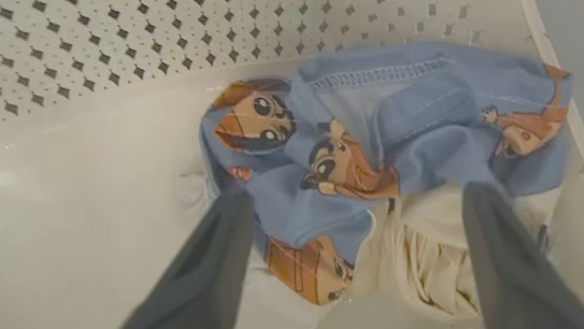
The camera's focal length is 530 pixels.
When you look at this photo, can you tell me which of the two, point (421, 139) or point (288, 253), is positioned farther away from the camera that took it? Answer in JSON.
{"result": "point (288, 253)"}
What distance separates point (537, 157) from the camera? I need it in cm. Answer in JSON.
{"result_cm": 16.1}
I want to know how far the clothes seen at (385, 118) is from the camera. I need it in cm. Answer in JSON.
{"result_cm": 16.9}
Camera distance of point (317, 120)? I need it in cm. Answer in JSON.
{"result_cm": 18.7}
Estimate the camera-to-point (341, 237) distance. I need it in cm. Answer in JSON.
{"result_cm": 19.1}
